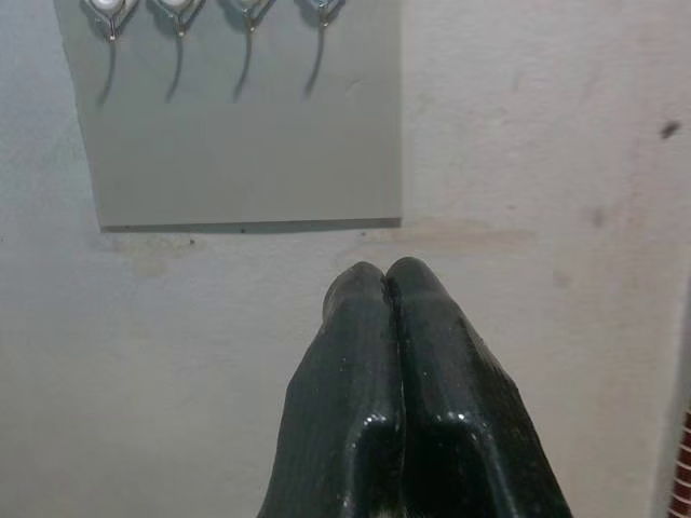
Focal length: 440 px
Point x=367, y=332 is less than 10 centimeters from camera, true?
yes

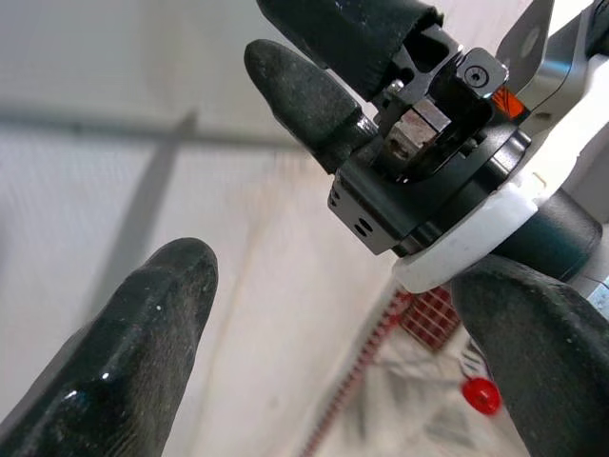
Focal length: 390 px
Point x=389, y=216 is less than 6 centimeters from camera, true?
no

